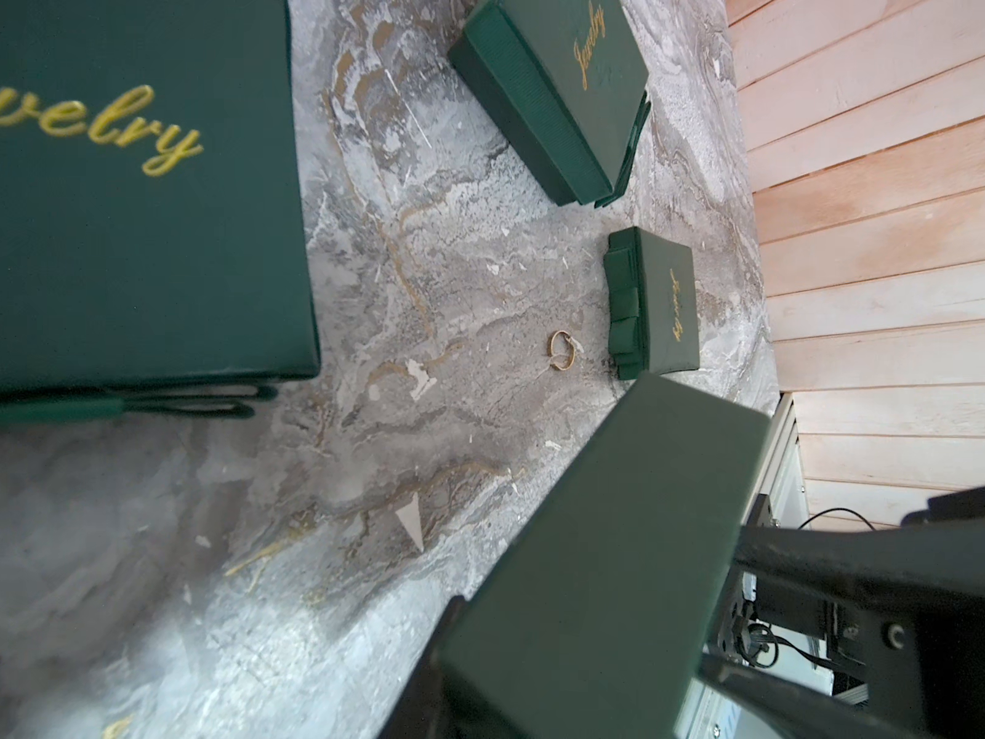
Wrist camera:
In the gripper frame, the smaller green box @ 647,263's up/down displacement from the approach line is 3.4 cm up.
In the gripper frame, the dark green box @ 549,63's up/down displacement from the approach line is 11.8 cm up.
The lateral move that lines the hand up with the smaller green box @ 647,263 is 7.1 cm to the right.
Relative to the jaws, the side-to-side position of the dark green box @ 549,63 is 0.8 cm to the right.
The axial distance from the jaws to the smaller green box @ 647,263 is 18.6 cm.
